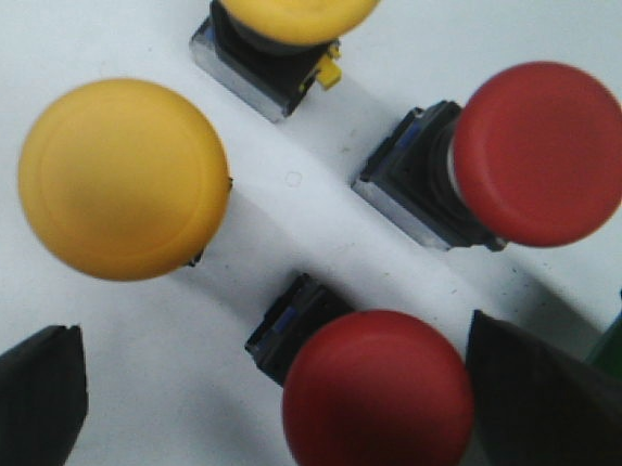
Question: To get the red button located at column 538, row 141 more centred, should the arm rotate the camera a bit right?
Answer: yes

Question: If a card slides sideways across the lens and the yellow button located at column 124, row 170 is still visible after the red button located at column 538, row 141 is hidden, which side did the card come from, left or right?
Answer: right

